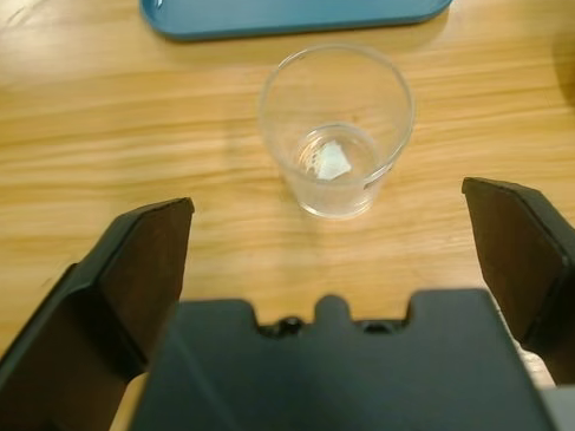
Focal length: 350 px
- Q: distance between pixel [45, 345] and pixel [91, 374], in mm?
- around 15 mm
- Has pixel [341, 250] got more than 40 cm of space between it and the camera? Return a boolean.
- false
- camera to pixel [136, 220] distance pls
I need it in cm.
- around 9.4 cm
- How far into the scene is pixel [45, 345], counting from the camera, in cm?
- around 6.8 cm
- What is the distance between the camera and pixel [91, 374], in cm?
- around 7.9 cm
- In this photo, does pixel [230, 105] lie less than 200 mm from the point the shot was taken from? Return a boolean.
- false
